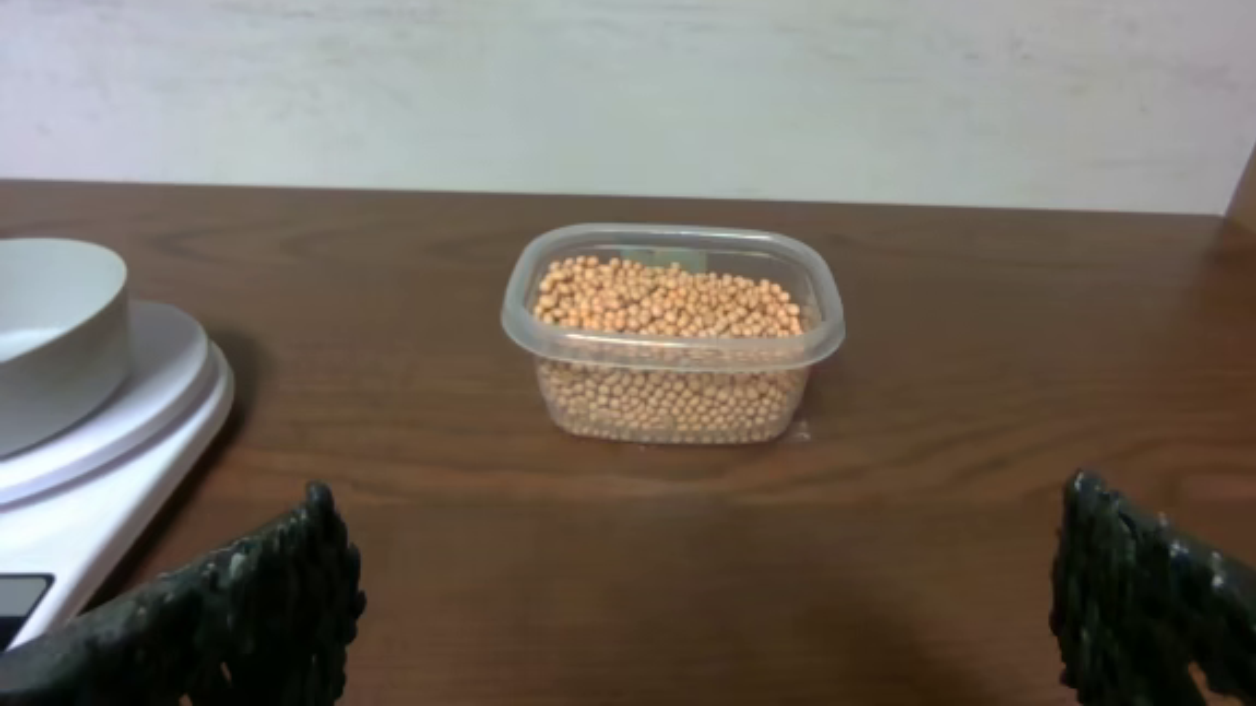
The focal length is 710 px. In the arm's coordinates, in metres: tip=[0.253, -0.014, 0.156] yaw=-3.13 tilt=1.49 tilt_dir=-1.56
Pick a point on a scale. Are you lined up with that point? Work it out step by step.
Scale: at (90, 484)
Spot straight below the gripper: below the picture
Error right in the picture: about -0.234 m
Error up in the picture: about 0.142 m
Picture right, in the arm's axes = (cos(yaw), sin(yaw)) = (cos(-3.13), sin(-3.13)) = (-1.000, -0.012)
Picture up, in the arm's axes = (-sin(yaw), cos(yaw)) = (0.012, -1.000)
Move = error right * picture right + error up * picture up = -0.234 * (-1.000, -0.012) + 0.142 * (0.012, -1.000) = (0.236, -0.139) m
Target = tip + move = (0.253, -0.014) + (0.236, -0.139) = (0.489, -0.153) m
Length of the move = sqrt(0.236^2 + (-0.139)^2) = 0.274 m
Lined up (within 0.02 m)? 0.274 >= 0.02, so no
